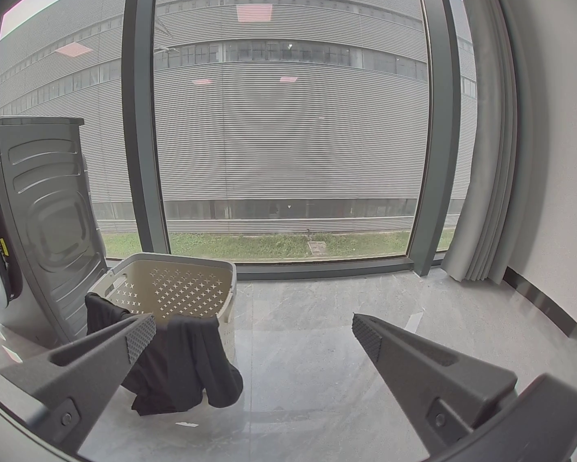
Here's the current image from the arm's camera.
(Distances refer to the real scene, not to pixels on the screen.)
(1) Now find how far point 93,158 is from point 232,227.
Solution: 823mm
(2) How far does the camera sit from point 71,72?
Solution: 526mm
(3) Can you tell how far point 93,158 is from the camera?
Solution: 744mm
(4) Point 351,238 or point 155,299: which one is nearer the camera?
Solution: Point 155,299
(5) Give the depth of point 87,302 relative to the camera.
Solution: 356mm
